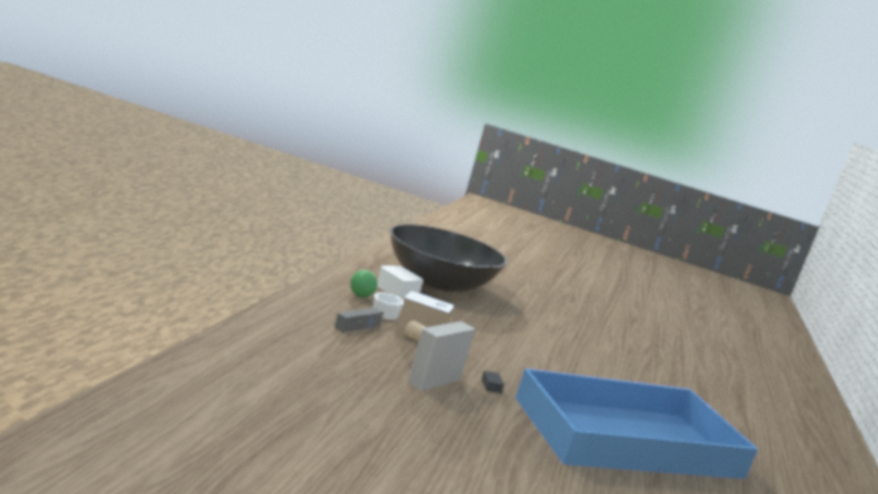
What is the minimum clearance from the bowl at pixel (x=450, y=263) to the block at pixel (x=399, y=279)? 0.6 inches.
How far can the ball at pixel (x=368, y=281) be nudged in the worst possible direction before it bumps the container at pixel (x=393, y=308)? 0.8 inches.
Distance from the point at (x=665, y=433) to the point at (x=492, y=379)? 8.8 inches.
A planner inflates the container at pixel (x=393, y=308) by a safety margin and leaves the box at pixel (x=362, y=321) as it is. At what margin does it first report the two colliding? 0.9 inches.
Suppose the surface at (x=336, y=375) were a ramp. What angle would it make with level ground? 0°.
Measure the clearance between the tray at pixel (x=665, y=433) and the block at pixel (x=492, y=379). 0.7 inches.
